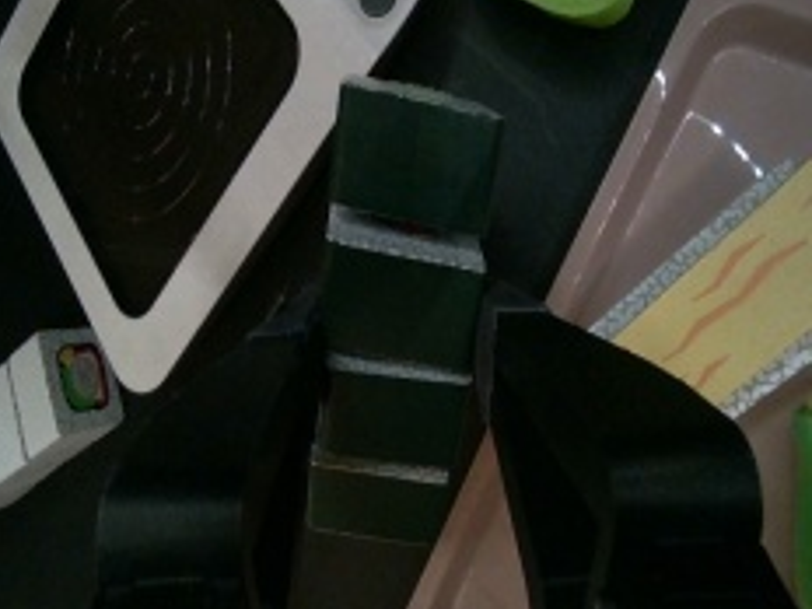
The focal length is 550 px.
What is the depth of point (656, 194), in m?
0.173
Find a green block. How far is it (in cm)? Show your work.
Location: (414, 155)
Endpoints: (336, 142), (495, 169)
Size in pixels = √((495 − 336)² + (169 − 142)²) = 161 px
Real size ≈ 3.6 cm
Depth = focal length × real size / size in pixels = 550 × 3.6 / 161 = 12.3 cm
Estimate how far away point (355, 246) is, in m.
0.121
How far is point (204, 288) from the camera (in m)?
0.201
